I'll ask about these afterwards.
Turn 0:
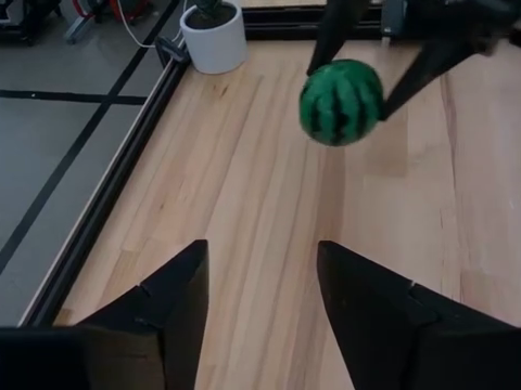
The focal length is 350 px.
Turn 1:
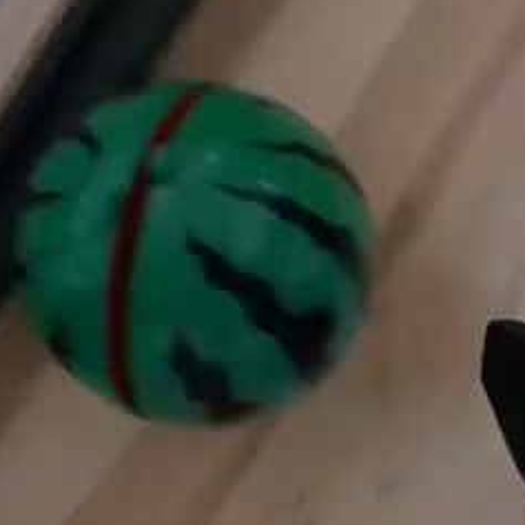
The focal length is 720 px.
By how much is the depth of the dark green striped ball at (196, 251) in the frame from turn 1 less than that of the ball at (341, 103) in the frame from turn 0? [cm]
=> 12.3
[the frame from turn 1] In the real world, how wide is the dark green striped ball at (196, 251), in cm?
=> 5.6
